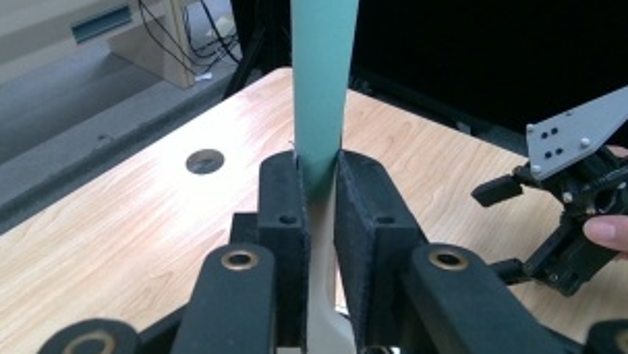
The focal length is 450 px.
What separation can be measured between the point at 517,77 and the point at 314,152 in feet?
2.992

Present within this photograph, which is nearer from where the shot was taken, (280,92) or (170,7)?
(280,92)

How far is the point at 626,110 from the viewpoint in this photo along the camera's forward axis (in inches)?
11.93

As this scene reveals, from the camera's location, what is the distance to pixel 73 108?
5.628 ft

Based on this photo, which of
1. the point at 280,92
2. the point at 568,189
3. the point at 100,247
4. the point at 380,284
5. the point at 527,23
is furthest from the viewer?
the point at 527,23

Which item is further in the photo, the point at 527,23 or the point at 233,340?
the point at 527,23

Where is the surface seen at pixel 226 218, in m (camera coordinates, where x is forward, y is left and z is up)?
(0.491, 0.097, -0.046)

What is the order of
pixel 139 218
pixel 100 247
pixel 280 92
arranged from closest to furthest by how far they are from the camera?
pixel 100 247, pixel 139 218, pixel 280 92

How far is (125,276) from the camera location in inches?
17.06

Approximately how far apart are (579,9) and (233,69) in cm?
141.4

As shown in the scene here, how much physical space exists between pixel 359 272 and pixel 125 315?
384mm

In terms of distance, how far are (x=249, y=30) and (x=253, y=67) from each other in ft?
0.455

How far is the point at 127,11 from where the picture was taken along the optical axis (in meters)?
1.463

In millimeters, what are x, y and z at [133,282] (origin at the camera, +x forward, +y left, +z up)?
(428, 177, -104)

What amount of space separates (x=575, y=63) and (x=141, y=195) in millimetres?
755

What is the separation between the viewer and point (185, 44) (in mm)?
1713

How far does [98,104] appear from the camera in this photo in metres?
1.732

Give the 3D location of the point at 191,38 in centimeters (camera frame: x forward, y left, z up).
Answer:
(199.1, 55.9, 63.3)

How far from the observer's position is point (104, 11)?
54.98 inches

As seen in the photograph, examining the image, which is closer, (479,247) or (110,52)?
(479,247)

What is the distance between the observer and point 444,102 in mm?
1048

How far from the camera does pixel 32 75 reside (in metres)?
1.911

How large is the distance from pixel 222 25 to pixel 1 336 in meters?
1.926
